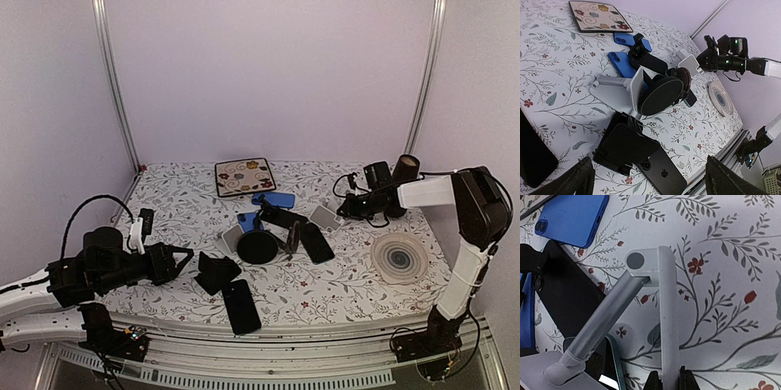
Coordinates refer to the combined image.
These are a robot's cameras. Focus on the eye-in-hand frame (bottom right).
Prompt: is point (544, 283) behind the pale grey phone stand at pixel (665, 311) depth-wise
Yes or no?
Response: Yes

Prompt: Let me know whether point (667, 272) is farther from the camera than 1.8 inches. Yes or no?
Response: Yes

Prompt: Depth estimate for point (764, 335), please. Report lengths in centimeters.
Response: Somewhere near 12 centimeters.

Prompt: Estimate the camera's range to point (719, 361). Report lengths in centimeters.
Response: Looks like 14 centimeters.

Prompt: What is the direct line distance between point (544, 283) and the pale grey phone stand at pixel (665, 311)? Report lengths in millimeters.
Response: They're about 213 millimeters apart.

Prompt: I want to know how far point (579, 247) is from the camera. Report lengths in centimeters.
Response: Maybe 22 centimeters.

